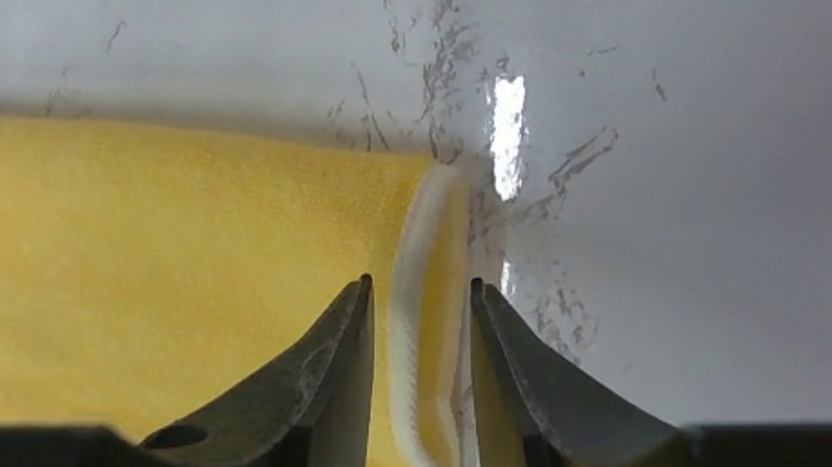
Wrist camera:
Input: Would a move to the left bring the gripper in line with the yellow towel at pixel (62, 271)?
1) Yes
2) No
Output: 1) Yes
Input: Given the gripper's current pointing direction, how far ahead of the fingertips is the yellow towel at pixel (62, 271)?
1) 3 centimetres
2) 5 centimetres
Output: 2) 5 centimetres
